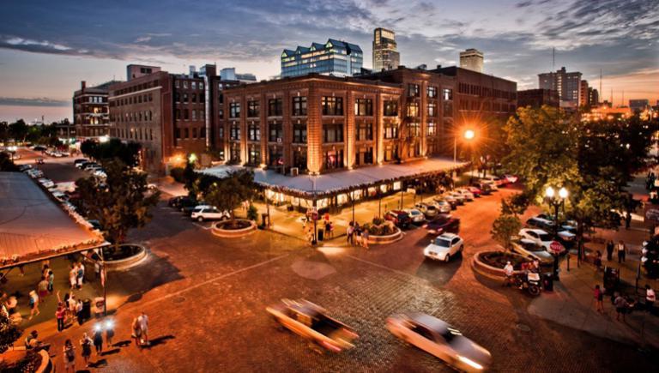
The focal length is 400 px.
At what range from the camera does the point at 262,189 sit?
40.5 metres

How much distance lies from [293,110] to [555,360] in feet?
112

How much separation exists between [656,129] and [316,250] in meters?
38.0

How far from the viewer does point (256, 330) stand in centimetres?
1669

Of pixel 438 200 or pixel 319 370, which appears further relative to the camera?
pixel 438 200

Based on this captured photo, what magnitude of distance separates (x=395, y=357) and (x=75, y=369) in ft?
37.5

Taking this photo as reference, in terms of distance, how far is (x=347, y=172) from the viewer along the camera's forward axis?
42844mm

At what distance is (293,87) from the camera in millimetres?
42000

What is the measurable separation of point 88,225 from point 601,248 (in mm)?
32905

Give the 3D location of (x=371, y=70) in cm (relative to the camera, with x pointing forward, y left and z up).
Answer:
(7188, -751, 2091)

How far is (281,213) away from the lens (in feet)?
129

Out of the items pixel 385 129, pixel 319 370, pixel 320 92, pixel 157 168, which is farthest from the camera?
pixel 157 168

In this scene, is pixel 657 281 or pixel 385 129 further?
pixel 385 129

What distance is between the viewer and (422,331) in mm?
15062

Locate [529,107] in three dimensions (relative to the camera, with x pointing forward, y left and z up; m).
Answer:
(28.80, -14.49, 5.71)

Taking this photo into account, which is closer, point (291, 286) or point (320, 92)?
point (291, 286)

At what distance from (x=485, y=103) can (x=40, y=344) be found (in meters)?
75.2

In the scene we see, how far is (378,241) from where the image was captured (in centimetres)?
2945

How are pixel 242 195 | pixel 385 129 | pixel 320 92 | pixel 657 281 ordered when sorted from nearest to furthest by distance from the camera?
pixel 657 281, pixel 242 195, pixel 320 92, pixel 385 129

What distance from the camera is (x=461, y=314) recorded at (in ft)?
59.3

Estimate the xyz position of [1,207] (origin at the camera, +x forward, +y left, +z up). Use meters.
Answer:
(23.27, 19.18, -1.25)

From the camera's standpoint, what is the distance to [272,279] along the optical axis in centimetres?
2214

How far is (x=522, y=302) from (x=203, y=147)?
197 feet
